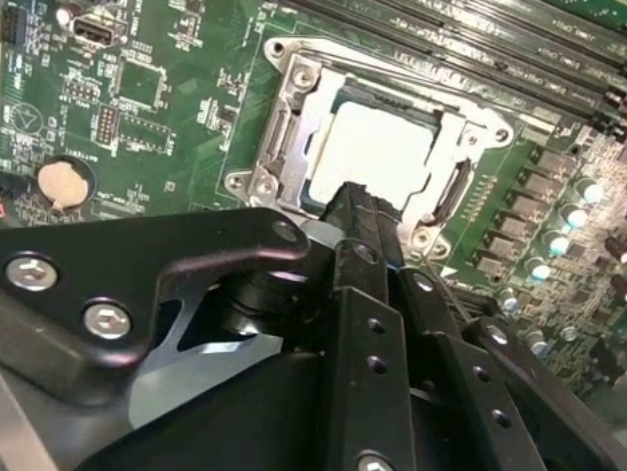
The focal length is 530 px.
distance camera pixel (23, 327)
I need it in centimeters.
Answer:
6.5
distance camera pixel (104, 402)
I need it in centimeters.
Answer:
6.9
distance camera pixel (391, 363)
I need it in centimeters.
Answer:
8.3
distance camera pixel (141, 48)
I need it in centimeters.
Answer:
19.8
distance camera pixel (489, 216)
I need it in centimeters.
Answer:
22.8
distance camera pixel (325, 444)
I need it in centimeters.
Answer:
6.4
